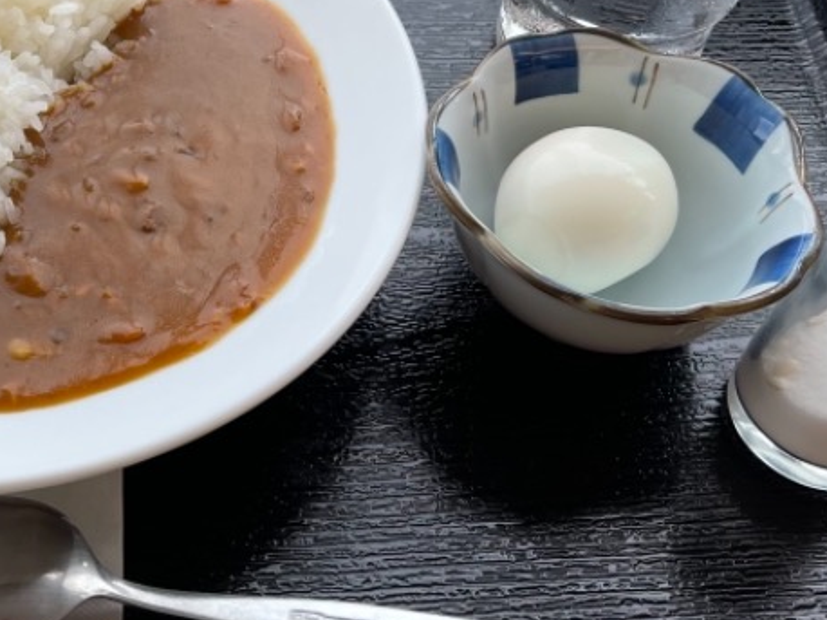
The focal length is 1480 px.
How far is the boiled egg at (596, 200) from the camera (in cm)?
38.4
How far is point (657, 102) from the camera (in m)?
0.405
